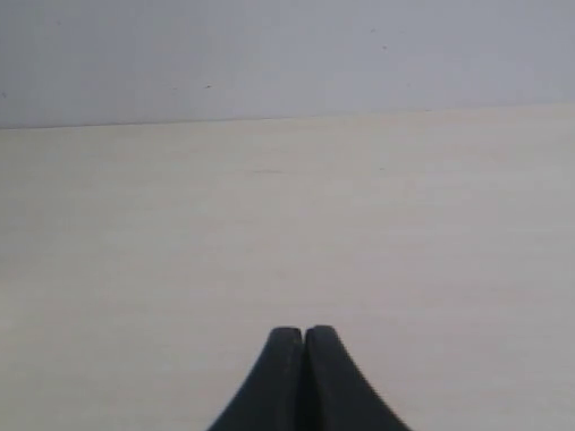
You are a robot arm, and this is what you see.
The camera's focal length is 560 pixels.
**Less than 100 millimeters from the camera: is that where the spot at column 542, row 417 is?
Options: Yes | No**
No

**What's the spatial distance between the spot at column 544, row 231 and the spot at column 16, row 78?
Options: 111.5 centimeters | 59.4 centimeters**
59.4 centimeters

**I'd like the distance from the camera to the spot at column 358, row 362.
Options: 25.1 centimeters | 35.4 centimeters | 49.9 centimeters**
35.4 centimeters

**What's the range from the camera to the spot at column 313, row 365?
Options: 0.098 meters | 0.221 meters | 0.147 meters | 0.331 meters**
0.098 meters

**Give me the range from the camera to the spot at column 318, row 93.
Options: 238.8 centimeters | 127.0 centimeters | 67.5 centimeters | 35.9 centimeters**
67.5 centimeters

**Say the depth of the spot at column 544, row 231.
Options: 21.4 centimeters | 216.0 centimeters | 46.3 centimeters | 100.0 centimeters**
46.3 centimeters

